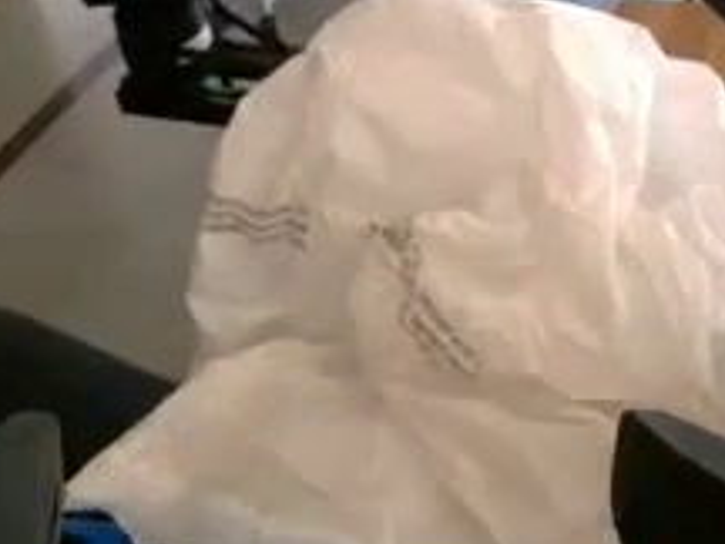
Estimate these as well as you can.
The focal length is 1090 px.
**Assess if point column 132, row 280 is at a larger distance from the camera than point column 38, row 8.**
No.

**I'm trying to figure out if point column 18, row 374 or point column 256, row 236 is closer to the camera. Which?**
Point column 256, row 236.

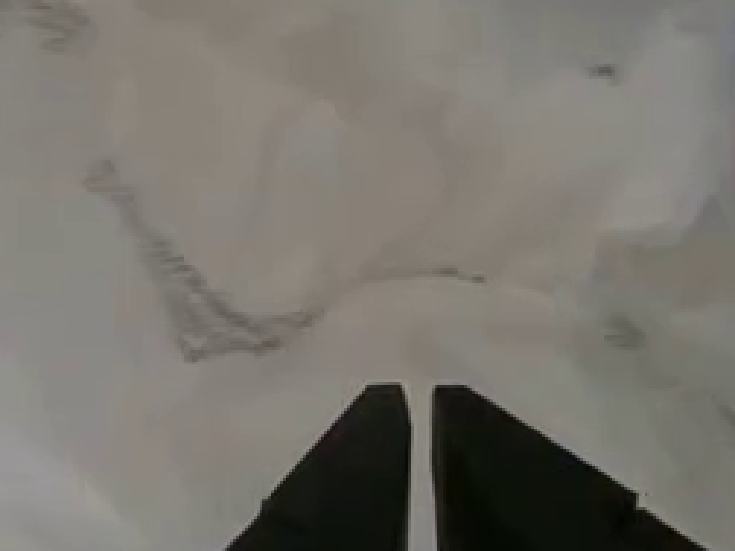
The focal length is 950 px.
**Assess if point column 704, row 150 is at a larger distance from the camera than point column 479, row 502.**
Yes.

